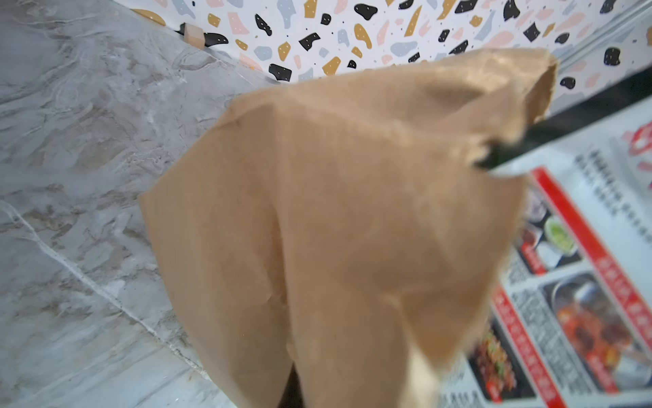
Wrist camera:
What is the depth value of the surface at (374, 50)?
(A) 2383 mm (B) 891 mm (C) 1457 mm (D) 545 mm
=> (D) 545 mm
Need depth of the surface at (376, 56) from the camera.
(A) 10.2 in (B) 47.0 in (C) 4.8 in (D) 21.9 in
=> (D) 21.9 in
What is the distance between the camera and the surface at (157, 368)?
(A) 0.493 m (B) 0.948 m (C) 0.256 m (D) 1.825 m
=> (C) 0.256 m
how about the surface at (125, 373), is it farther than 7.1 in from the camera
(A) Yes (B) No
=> (A) Yes
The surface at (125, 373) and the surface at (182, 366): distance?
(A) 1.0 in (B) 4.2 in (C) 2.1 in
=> (C) 2.1 in
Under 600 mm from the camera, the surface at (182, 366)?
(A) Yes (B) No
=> (A) Yes
